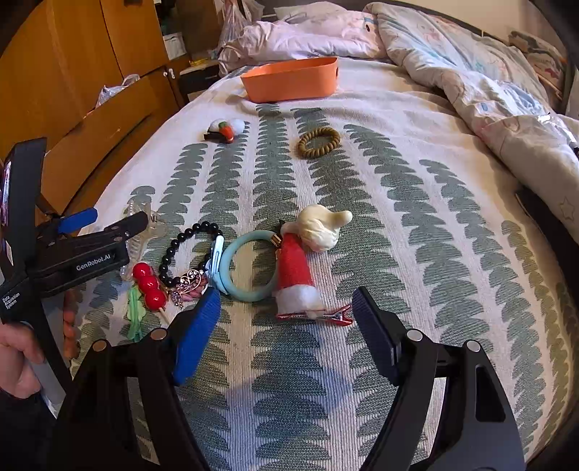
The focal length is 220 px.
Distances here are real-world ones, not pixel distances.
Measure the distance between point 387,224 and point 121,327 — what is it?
0.25 m

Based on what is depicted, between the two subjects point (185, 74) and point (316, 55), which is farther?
point (185, 74)

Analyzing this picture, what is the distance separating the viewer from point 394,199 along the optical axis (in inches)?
7.04

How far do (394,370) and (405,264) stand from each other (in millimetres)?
98

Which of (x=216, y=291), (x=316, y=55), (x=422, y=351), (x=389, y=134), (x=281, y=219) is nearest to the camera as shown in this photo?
(x=422, y=351)

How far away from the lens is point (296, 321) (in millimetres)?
143

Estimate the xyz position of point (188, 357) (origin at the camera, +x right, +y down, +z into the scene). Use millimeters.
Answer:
(-37, 47, 69)

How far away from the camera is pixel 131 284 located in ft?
0.59

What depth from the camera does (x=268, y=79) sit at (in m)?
0.36

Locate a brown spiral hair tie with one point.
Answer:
(319, 142)

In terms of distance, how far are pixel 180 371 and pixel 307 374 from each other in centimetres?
8.7

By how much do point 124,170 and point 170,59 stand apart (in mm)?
1482

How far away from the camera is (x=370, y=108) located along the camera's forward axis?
12.86 inches

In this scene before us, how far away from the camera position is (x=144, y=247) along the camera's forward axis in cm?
20.9

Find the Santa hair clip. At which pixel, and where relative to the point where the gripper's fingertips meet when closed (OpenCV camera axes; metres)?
(300, 268), offset (0.008, -0.014, 0.010)

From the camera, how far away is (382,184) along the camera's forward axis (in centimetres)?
19.1

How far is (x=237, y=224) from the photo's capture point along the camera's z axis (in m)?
0.21

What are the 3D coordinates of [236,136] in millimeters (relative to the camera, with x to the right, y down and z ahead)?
(-79, -154, 330)

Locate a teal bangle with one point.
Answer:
(242, 268)

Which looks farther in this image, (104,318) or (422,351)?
(104,318)
